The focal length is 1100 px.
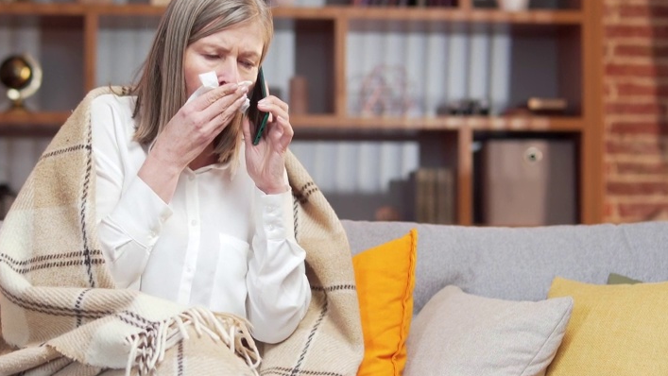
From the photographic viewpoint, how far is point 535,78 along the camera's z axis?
4.53 metres

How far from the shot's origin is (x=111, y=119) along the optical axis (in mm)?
1923

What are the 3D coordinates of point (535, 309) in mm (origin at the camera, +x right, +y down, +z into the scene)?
(362, 220, 2010)

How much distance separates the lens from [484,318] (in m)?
2.03

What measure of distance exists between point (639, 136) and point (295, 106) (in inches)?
59.2

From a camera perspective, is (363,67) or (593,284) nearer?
(593,284)

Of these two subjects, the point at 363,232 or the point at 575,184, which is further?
the point at 575,184

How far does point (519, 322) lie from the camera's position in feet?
6.53

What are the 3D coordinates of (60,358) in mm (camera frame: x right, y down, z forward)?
(-420, 263, 1656)

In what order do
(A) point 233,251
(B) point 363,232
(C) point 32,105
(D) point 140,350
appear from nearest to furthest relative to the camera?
(D) point 140,350 < (A) point 233,251 < (B) point 363,232 < (C) point 32,105

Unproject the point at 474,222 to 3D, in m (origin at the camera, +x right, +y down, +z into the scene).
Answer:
(0.55, 0.14, 4.36)

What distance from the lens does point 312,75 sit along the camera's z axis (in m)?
4.40

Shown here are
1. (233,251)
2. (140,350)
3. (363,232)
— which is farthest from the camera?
(363,232)

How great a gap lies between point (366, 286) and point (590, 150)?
91.1 inches

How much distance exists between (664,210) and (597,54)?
840 mm

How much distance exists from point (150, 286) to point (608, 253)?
1018mm

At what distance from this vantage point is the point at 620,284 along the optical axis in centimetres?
212

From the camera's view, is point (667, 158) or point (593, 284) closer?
point (593, 284)

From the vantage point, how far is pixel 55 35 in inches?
168

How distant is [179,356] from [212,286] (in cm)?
27

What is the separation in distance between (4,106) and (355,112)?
1387 mm

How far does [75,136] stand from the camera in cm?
188

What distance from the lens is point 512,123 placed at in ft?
13.8
